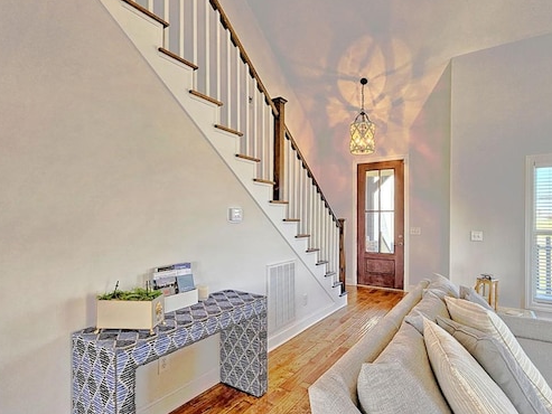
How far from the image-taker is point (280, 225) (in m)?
3.19

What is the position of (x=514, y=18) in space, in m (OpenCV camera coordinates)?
(2.66, -2.09, 3.51)

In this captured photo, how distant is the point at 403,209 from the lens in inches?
207

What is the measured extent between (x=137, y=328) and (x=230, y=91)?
6.41 ft

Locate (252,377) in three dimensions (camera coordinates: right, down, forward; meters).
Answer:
(-0.17, 1.27, 2.35)

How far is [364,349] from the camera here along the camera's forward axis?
129 centimetres

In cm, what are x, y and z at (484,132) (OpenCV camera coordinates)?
(259, -92, 390)

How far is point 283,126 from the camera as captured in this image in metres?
3.35

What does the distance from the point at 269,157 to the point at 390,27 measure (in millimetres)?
2406

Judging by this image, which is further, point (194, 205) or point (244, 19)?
point (244, 19)

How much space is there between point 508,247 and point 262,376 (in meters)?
3.29

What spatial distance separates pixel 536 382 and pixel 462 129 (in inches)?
136

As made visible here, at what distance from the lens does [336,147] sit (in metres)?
5.97

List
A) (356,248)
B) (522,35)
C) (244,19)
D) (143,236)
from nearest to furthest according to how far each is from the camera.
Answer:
(143,236) < (522,35) < (244,19) < (356,248)

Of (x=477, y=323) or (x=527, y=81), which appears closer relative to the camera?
(x=477, y=323)

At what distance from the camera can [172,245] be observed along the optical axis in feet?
7.26

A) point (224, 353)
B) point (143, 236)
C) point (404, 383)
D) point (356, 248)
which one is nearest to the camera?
point (404, 383)

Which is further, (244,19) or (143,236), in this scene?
(244,19)

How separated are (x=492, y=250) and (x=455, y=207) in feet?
2.19

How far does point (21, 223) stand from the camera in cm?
154

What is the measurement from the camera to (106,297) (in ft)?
5.64

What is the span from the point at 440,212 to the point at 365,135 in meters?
1.95

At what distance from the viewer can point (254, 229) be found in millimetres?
2904
